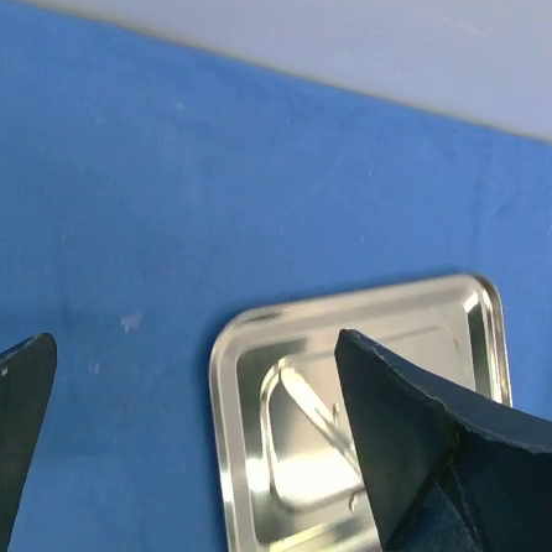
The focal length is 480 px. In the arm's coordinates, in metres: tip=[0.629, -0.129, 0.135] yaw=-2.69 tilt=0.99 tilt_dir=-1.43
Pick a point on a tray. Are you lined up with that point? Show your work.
Tray: pixel (291, 477)
Going straight down, the gripper lands at: (115, 321)
Gap right in the picture ≈ 0.107 m
Gap up in the picture ≈ -0.094 m
Picture right, in the arm's axes = (cos(yaw), sin(yaw)) = (cos(-2.69), sin(-2.69)) = (-0.900, -0.436)
Picture up, in the arm's axes = (-sin(yaw), cos(yaw)) = (0.436, -0.900)
Move = gap right × picture right + gap up × picture up = 0.107 × (-0.900, -0.436) + (-0.094) × (0.436, -0.900) = (-0.137, 0.038) m
Goal = tip + move = (0.629, -0.129) + (-0.137, 0.038) = (0.492, -0.091) m
Distance to move = √((-0.137)² + 0.038²) = 0.142 m
Lined up (within 0.02 m)? 0.142 ≥ 0.02, so no
